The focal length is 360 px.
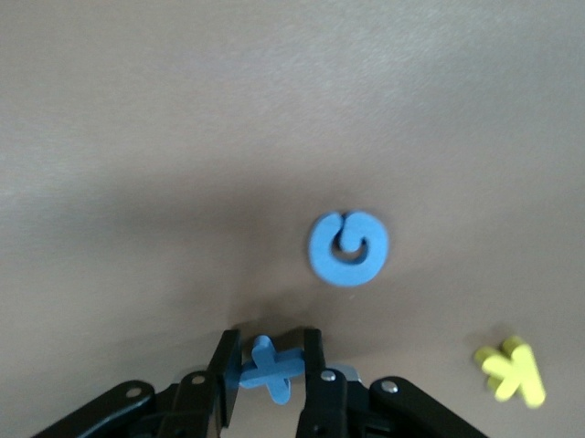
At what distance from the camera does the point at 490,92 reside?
137 mm

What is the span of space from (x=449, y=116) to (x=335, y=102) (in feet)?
0.150

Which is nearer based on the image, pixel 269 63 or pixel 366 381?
pixel 269 63

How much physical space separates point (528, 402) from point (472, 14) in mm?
169

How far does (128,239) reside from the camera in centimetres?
14.6

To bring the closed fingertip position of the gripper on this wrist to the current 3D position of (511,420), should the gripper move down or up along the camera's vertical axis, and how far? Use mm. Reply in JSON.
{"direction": "down", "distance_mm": 40}

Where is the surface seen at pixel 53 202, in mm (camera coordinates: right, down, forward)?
(-97, -7, 142)

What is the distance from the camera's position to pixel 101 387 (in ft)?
0.531

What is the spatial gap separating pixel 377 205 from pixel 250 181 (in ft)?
0.173

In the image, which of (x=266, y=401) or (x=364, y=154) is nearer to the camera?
(x=364, y=154)

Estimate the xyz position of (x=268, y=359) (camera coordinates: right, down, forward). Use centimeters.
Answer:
(-1.1, 5.8, 14.7)

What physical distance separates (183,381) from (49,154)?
10.1 centimetres

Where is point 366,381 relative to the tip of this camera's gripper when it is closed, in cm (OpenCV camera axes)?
(4.4, 1.7, 0.2)

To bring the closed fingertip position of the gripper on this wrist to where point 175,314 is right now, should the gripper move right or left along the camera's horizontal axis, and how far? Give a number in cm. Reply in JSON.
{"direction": "left", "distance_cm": 4.2}

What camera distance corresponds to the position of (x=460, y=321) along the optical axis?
160mm

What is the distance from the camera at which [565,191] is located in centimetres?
14.7

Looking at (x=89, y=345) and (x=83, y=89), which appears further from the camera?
(x=89, y=345)

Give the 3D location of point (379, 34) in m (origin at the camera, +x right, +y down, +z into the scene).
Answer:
(0.032, -0.070, 0.131)

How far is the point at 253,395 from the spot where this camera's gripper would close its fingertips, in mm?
25

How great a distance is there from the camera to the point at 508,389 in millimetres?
160

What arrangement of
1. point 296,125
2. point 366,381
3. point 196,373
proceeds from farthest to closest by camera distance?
1. point 366,381
2. point 296,125
3. point 196,373

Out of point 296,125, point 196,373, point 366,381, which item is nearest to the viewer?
point 196,373

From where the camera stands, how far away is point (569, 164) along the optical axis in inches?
5.70

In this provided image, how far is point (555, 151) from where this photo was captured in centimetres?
14.3

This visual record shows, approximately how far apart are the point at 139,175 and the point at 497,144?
14.5 cm

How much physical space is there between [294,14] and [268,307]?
0.118 metres

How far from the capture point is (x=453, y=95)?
13.7 centimetres
